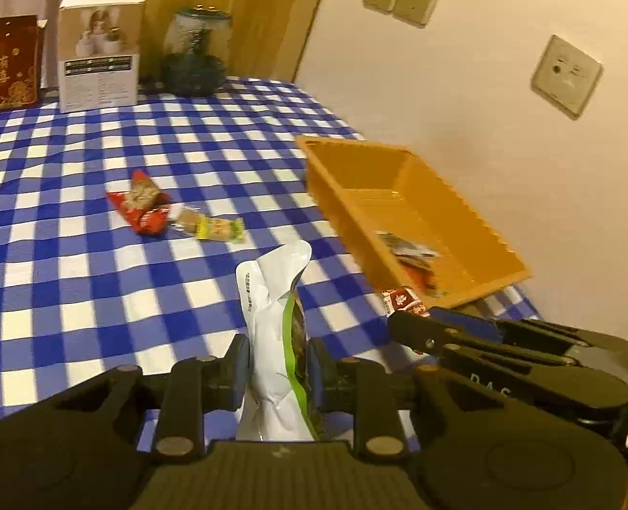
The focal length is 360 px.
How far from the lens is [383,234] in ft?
1.322

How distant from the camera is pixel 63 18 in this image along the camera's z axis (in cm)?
33.2

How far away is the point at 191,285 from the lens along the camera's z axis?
0.963 feet

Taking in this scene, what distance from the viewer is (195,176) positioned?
1.343ft

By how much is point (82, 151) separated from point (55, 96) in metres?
0.221

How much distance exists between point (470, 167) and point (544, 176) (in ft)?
0.401

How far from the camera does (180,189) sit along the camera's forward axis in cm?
38.3

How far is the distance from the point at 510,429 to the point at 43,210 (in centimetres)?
40.2

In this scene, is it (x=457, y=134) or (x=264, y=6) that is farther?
(x=264, y=6)

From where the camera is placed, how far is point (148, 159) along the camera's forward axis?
407mm

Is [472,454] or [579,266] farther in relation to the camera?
[579,266]

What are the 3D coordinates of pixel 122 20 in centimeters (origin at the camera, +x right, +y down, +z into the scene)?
(-27.0, -34.8, 38.7)

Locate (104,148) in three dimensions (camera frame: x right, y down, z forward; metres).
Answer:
(-0.270, -0.141, 0.396)

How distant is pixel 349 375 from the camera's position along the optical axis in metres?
0.100

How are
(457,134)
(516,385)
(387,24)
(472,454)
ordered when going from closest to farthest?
(472,454)
(516,385)
(457,134)
(387,24)

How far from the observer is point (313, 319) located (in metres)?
0.310

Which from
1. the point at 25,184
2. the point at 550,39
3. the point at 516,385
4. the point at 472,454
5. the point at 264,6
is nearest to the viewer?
the point at 472,454

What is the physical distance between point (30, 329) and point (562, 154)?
0.601 m

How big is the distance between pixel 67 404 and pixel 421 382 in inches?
3.56

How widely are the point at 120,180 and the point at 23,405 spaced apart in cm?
27.4

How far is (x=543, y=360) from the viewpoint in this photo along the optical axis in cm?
12.9

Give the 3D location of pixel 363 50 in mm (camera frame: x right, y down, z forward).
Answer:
(104, -397, 613)

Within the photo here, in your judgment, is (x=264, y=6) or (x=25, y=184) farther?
(x=264, y=6)
